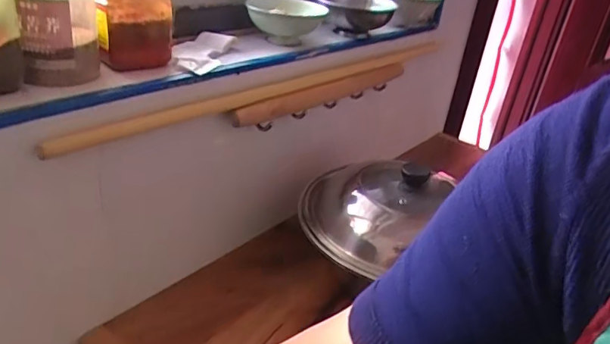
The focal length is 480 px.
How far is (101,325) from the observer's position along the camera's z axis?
25.58 inches

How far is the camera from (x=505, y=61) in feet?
7.41

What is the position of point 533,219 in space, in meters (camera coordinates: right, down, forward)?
(0.097, 0.020, 0.206)

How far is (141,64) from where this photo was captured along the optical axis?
612 mm

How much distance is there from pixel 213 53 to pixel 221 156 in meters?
0.15

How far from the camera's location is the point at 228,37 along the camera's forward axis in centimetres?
71.6

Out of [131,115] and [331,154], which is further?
[331,154]

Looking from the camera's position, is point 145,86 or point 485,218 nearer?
point 485,218

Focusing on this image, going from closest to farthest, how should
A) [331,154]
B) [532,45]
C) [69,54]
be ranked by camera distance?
[69,54]
[331,154]
[532,45]

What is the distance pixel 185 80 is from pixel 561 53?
6.357ft

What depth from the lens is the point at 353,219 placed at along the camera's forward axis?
29.08 inches

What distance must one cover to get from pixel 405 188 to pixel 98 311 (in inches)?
18.56

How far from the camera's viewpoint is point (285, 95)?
0.75m

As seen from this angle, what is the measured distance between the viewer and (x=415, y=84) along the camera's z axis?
1.08 metres

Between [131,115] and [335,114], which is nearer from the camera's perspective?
[131,115]

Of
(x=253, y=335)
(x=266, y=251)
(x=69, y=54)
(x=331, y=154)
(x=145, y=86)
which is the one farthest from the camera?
(x=331, y=154)

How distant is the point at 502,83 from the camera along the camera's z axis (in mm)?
2299

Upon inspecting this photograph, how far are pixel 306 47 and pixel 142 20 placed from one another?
0.940ft

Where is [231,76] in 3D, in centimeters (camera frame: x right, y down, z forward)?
(-10.1, -13.2, 67.1)

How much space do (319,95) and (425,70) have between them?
1.285 feet

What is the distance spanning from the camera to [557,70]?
82.52 inches

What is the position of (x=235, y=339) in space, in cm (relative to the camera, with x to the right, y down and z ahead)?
(-9.3, 22.5, 65.0)

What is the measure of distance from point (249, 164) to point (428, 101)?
61.3 cm
